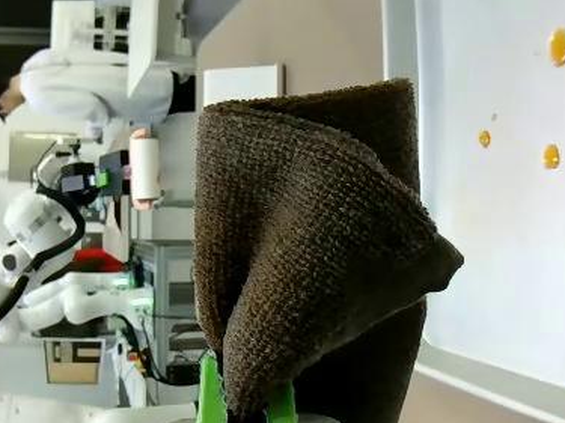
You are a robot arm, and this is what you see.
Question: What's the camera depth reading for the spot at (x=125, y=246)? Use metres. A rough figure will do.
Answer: 2.5 metres

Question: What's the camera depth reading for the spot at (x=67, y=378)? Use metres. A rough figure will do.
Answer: 3.1 metres

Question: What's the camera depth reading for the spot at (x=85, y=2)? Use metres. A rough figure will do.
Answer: 4.6 metres

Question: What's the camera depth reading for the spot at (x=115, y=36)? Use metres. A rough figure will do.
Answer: 4.6 metres

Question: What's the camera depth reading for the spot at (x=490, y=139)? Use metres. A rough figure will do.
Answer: 0.4 metres

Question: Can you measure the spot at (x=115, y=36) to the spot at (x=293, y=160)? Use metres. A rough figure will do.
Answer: 5.0 metres

